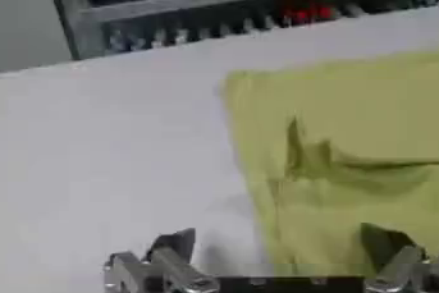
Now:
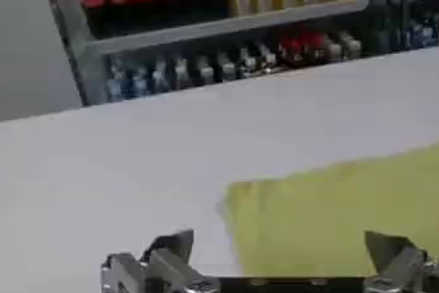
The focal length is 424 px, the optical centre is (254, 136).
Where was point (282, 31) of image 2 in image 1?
[288, 2]
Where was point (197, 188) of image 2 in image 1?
[172, 144]
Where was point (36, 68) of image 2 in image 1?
[36, 40]
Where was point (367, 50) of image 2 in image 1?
hidden
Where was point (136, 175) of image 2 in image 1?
[107, 130]
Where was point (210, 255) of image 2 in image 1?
[176, 214]
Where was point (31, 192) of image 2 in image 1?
out of view
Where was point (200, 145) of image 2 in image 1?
[181, 100]
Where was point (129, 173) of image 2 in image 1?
[100, 128]
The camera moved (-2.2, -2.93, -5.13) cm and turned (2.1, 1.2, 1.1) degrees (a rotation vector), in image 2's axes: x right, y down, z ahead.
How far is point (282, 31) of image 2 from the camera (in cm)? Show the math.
In image 1: (288, 2)
Lens distortion: small
With the camera's turn undone = (288, 2) rotated by (-2.1, -1.2, -1.1) degrees = (276, 19)
Disparity in y = 19 - 31 = -12 px
Pixels from centre = 19 - 136 = -117 px
Depth = (focal length · move down - pixels from centre · move ahead) / disparity = (424 · (-2.93) - (-117) · (-5.13)) / (-12) = (-1242.32 - 600.21) / (-12) = -1842.53 / (-12) = 153.5 cm
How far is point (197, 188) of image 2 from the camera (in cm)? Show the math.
In image 1: (172, 144)
Lens distortion: small
With the camera's turn undone = (172, 144) rotated by (-2.1, -1.2, -1.1) degrees = (163, 161)
Disparity in x = 163 - 197 = -34 px
Pixels from centre = 163 - 254 = -91 px
Depth = (focal length · move right - pixels from centre · move ahead) / disparity = (424 · (-2.2) - (-91) · (-5.13)) / (-34) = (-932.8 - 466.83) / (-34) = -1399.63 / (-34) = 41.2 cm
